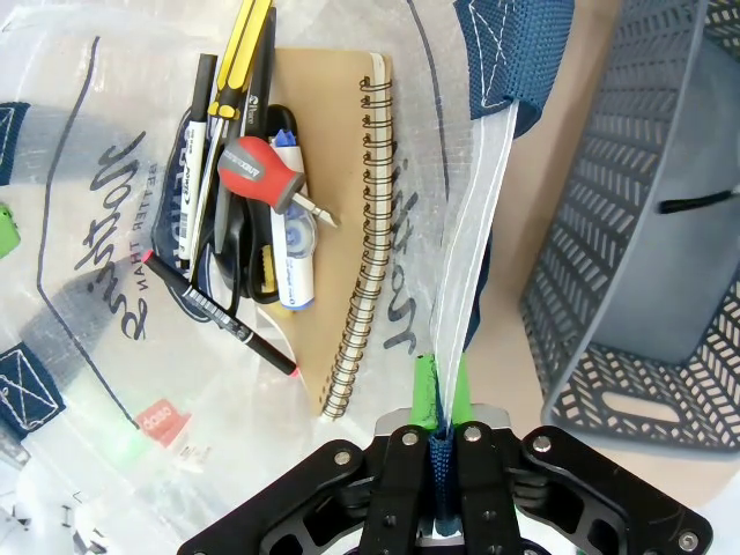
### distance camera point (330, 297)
approx. 0.182 m

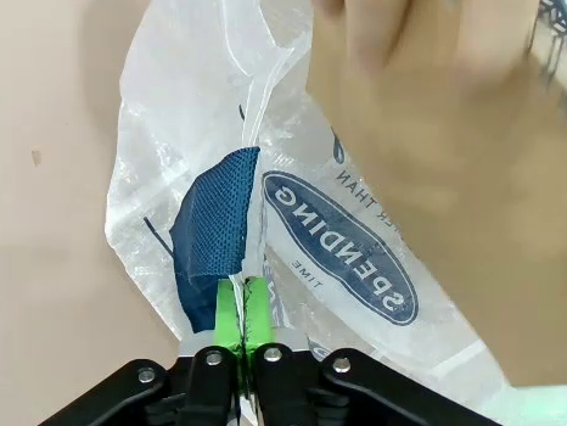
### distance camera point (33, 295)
approx. 0.298 m

